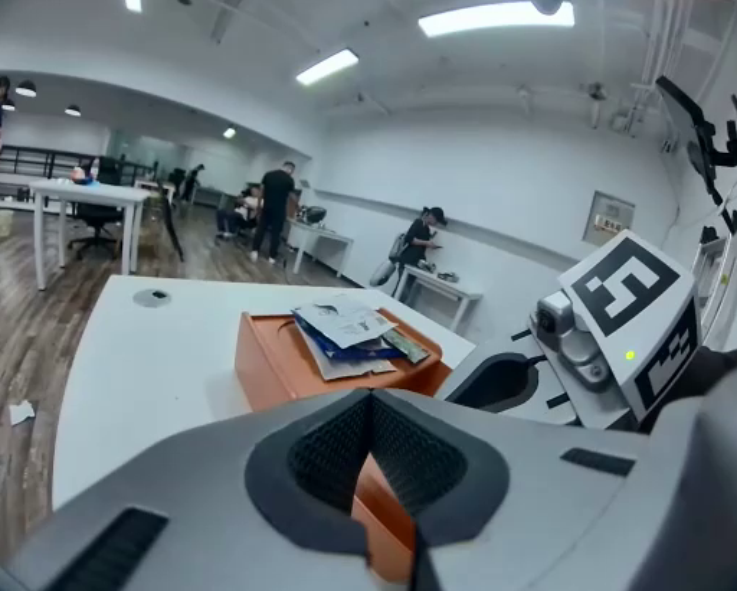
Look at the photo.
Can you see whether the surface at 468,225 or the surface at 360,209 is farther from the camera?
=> the surface at 360,209
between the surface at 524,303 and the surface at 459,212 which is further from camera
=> the surface at 459,212
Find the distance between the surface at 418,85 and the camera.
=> roughly 2.26 m
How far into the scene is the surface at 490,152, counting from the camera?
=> roughly 2.17 m
